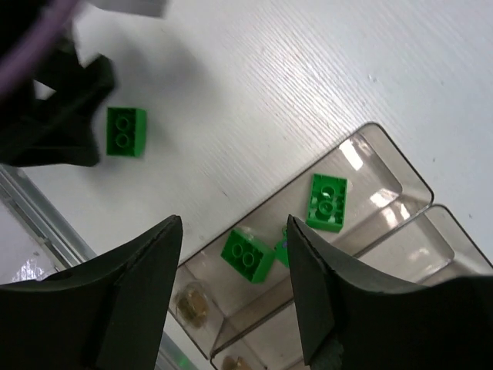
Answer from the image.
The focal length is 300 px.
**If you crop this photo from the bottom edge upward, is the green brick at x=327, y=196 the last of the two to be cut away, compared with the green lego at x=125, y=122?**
no

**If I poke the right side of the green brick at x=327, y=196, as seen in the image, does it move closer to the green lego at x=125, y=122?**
yes

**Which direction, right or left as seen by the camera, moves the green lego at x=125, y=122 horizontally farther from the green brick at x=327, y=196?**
left

